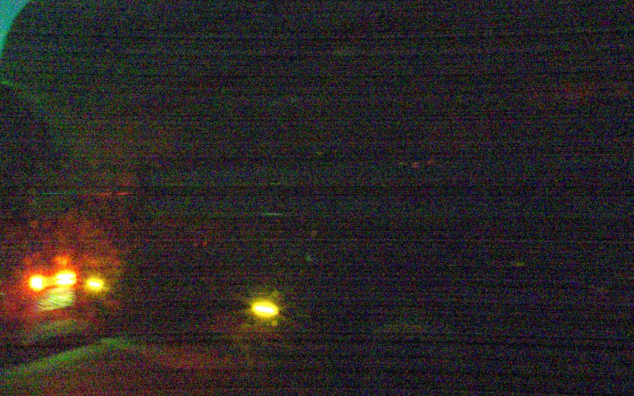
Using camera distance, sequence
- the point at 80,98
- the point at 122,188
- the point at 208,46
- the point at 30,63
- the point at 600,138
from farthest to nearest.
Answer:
the point at 30,63
the point at 122,188
the point at 80,98
the point at 208,46
the point at 600,138

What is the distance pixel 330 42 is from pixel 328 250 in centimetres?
134

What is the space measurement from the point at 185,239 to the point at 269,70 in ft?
5.45

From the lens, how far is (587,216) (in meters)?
2.02

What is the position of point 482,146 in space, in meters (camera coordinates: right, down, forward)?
(0.82, -0.25, 2.35)

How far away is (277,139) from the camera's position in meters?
2.98

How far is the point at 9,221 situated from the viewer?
6.96 metres

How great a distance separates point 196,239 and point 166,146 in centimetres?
72

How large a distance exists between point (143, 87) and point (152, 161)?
60cm

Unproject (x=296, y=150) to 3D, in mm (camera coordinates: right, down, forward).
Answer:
(-131, -281, 2860)

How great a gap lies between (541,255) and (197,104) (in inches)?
89.7

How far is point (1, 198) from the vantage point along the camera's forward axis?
6.54 m

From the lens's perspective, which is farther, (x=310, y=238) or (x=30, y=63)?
(x=30, y=63)

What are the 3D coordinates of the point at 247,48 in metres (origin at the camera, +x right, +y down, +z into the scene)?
(-0.43, -0.88, 2.84)

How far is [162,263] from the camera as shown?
3.86m

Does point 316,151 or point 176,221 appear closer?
point 316,151

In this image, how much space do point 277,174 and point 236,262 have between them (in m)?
1.03

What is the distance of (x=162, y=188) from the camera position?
3.63 m

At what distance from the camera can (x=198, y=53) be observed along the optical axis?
3.05 m

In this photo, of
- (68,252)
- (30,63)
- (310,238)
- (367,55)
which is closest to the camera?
(367,55)

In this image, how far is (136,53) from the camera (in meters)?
3.35

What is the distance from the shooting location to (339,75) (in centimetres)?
259

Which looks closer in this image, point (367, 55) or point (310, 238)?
point (367, 55)
